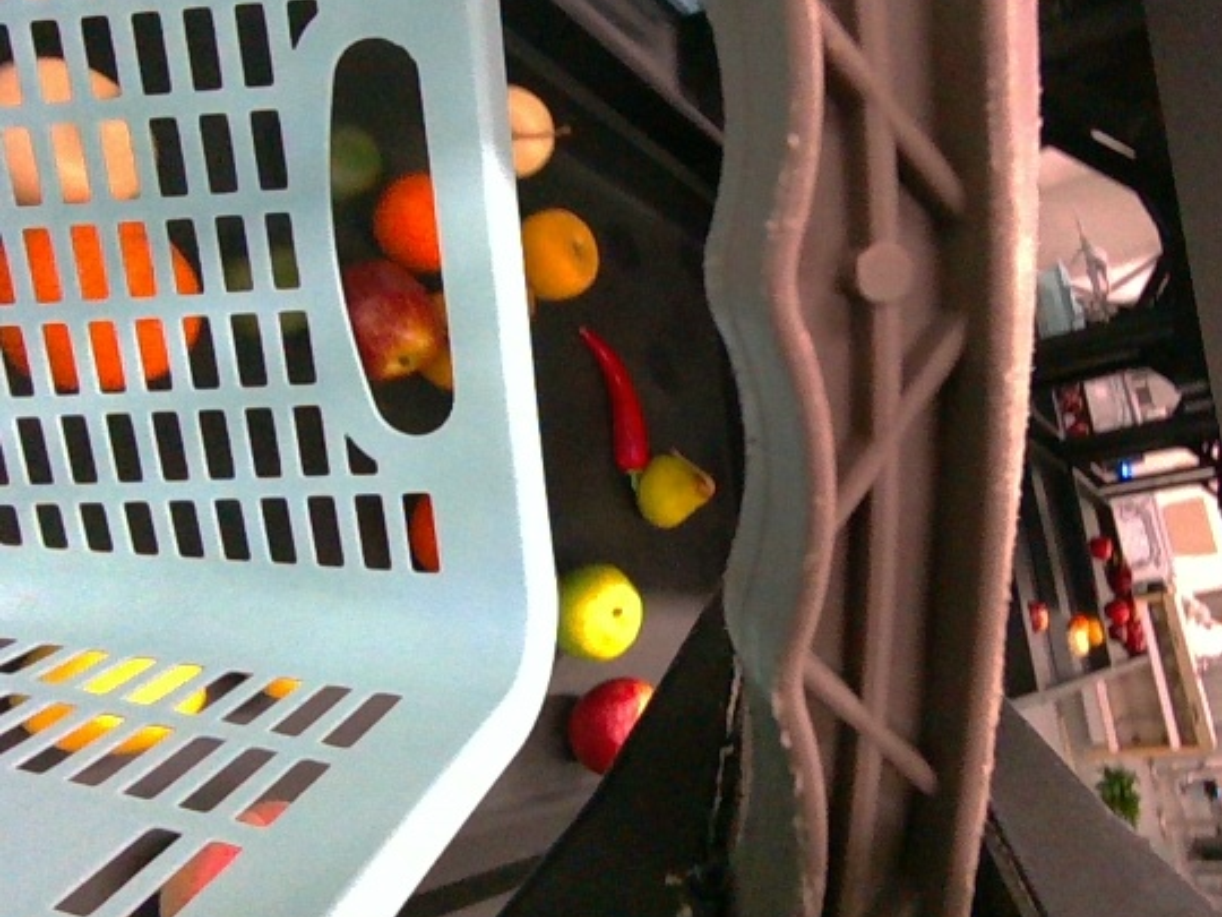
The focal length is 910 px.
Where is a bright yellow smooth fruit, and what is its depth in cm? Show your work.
Location: (600, 605)
Endpoints: (600, 564), (600, 660)
Span in pixels = 660 - 564 = 96 px
Real span ≈ 7.7 cm
Depth = focal length × real span / span in pixels = 910 × 7.7 / 96 = 73.0 cm
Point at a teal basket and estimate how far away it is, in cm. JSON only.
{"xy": [204, 510], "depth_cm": 26.6}
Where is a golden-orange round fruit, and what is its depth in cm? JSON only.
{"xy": [87, 254], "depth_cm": 25.9}
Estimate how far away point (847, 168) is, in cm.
6.3
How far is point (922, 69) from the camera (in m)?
0.064
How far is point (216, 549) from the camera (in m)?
0.260
